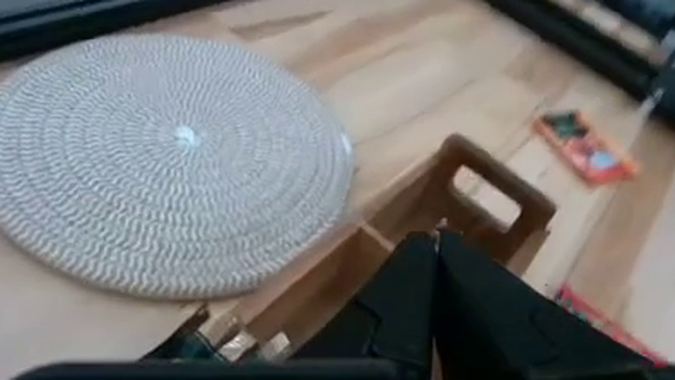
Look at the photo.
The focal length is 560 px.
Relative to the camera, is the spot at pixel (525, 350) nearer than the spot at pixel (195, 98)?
Yes
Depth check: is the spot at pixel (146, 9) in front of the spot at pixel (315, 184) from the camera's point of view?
No
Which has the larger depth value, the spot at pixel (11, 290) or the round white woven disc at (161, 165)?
The round white woven disc at (161, 165)
